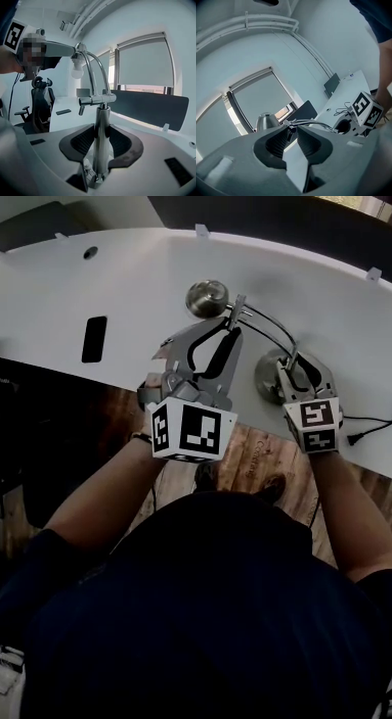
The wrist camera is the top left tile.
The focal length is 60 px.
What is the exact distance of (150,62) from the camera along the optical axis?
17.52 inches

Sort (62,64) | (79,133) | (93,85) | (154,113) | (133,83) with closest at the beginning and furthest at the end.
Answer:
(79,133), (93,85), (154,113), (133,83), (62,64)

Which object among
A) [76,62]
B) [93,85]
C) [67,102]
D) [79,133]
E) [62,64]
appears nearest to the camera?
[79,133]

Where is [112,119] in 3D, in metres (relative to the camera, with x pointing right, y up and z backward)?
(0.125, -0.194, -0.498)

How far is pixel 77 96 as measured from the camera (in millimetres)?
1569

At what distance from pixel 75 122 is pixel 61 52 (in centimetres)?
44.3

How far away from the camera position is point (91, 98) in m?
0.086

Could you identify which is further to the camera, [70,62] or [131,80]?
[70,62]

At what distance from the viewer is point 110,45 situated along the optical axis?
0.770 metres

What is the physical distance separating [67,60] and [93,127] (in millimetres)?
2144

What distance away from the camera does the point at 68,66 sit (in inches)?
63.45

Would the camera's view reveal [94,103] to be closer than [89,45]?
Yes

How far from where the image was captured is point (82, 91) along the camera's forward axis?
4.140 feet

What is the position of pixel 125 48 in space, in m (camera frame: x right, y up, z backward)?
(0.402, 0.755, -0.657)

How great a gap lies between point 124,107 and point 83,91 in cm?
91.3

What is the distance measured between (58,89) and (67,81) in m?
0.384

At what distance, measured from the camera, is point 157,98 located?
27.8 cm

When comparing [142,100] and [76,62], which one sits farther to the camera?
[142,100]

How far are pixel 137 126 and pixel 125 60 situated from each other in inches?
33.57

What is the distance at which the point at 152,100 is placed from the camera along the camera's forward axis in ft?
0.997

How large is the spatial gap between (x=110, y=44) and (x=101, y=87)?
2.581 feet

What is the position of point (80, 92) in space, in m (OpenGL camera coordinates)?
(-0.433, 0.124, -1.384)

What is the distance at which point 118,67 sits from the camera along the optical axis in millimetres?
793
